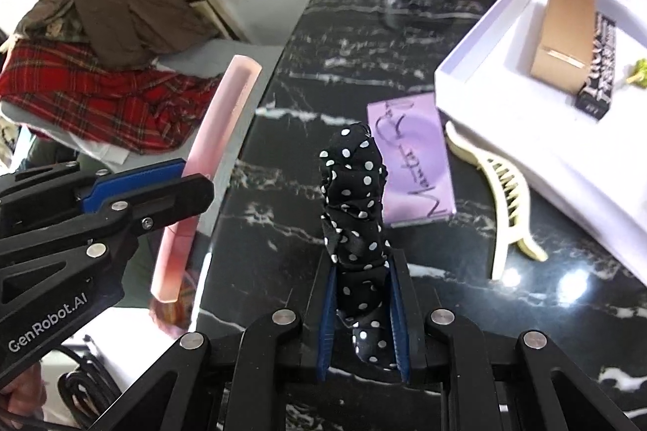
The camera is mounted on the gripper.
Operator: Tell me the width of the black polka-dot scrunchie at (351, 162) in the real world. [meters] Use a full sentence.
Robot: The true width of the black polka-dot scrunchie at (351, 162) is 0.022 m.
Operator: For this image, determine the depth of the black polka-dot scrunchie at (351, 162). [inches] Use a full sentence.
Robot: In this image, the depth of the black polka-dot scrunchie at (351, 162) is roughly 4.1 in.
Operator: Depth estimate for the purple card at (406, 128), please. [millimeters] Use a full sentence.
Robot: From the lens, the purple card at (406, 128) is about 209 mm away.
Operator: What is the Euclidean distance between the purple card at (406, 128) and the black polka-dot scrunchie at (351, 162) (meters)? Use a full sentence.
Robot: The distance separating the purple card at (406, 128) and the black polka-dot scrunchie at (351, 162) is roughly 0.113 m.
